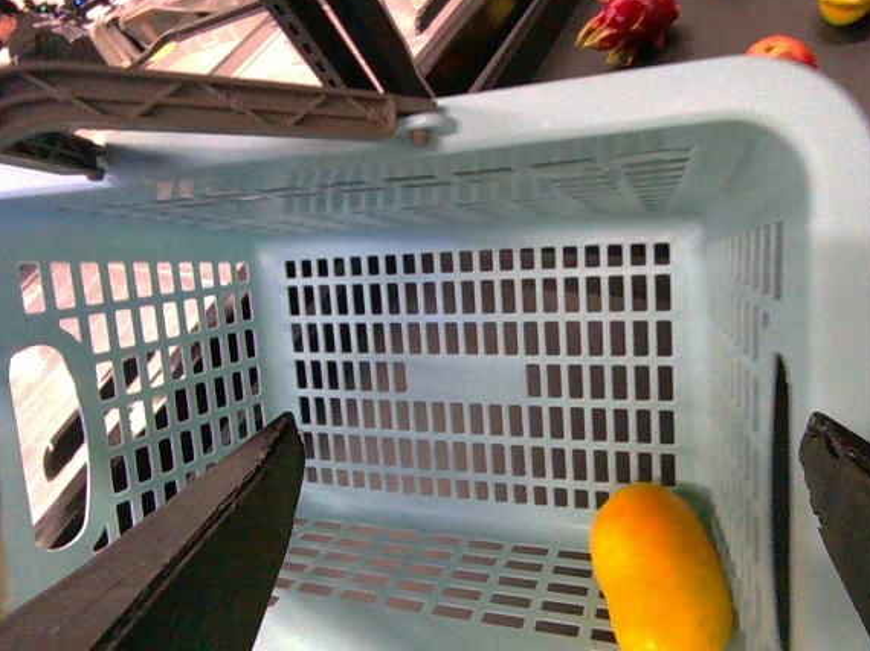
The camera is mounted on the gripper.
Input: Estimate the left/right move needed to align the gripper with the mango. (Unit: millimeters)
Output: 75 to the right
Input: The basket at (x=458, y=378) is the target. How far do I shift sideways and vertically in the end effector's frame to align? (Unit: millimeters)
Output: 29 to the left, then 192 down
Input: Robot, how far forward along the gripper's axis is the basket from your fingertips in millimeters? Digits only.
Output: 258
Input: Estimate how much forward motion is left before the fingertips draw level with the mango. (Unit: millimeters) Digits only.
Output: 112
